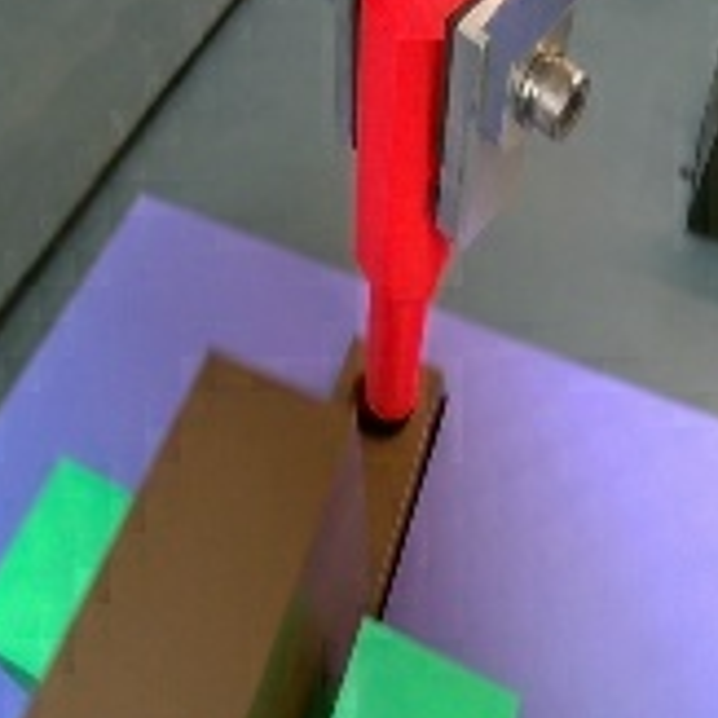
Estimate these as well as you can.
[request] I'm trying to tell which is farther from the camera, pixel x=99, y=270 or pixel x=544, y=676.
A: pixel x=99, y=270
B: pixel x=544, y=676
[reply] A
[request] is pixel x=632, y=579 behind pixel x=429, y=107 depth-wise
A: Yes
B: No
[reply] A
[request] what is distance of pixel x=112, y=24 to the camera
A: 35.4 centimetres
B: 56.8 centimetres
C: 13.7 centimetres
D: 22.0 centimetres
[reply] A
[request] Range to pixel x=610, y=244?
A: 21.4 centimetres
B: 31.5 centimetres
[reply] B
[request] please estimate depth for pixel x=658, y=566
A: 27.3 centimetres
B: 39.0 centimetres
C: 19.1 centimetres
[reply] C
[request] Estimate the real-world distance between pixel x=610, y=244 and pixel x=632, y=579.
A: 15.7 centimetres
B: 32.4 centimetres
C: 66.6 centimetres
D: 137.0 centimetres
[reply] A
